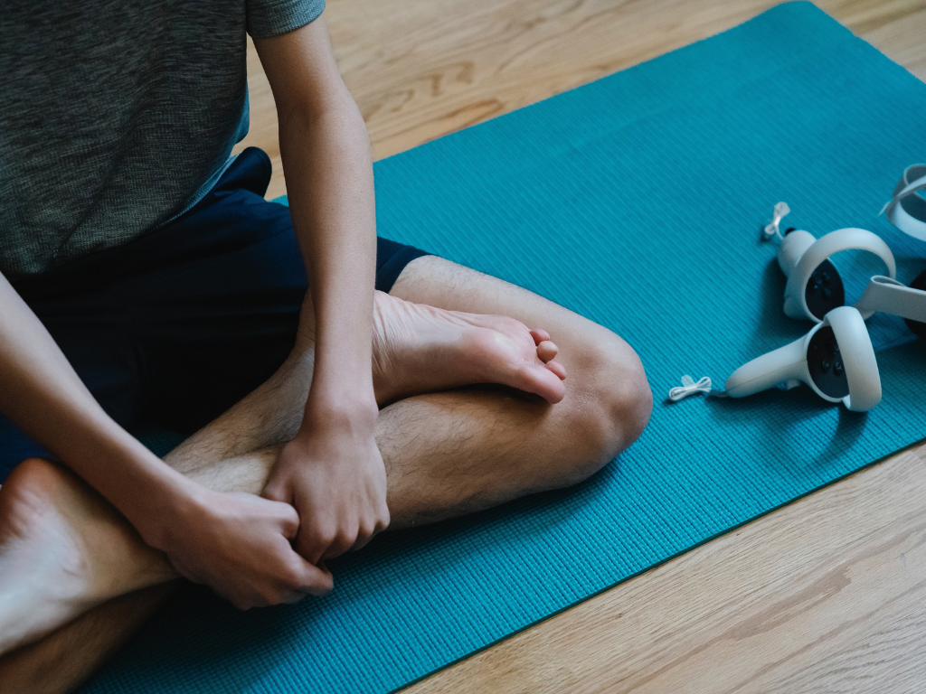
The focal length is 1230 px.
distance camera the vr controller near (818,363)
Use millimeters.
1047mm
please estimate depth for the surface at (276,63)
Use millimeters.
899mm
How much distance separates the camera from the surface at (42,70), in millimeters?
840mm
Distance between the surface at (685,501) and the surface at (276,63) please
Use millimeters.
478mm
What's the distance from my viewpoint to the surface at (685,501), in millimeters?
1021mm
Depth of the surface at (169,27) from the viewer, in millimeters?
863mm
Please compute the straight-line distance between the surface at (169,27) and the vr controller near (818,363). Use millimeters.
590mm
